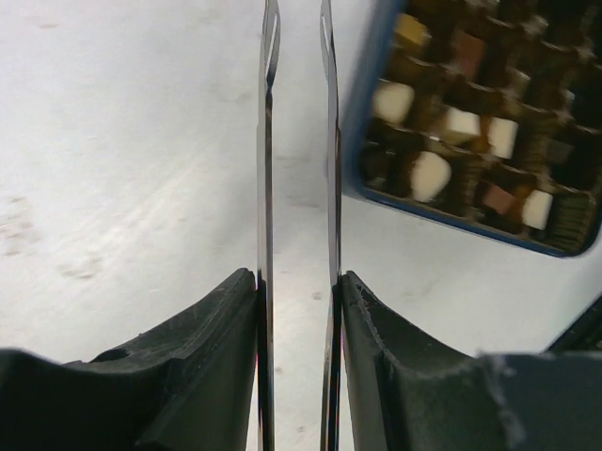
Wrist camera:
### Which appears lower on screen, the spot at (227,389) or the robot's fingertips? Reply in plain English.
In the image, the spot at (227,389) appears lower than the robot's fingertips.

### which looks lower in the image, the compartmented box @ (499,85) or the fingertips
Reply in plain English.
In the image, the fingertips appear lower than the compartmented box @ (499,85).

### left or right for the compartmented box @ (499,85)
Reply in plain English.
Right, judging by the image.

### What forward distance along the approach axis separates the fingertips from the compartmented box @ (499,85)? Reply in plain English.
Something like 0.166 meters.

